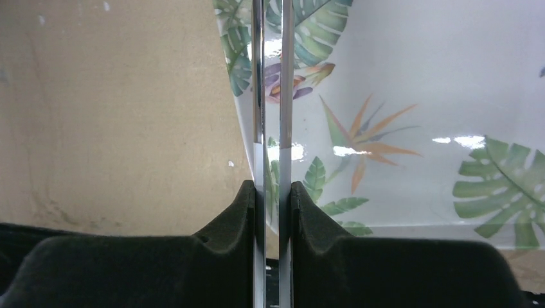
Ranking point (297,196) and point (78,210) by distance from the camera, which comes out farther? Point (78,210) is further away.
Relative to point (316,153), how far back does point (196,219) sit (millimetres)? Point (196,219) sits 57 millimeters further back.
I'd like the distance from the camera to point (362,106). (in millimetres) I'd say 197 millimeters.
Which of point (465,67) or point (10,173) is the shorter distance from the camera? Going with point (465,67).
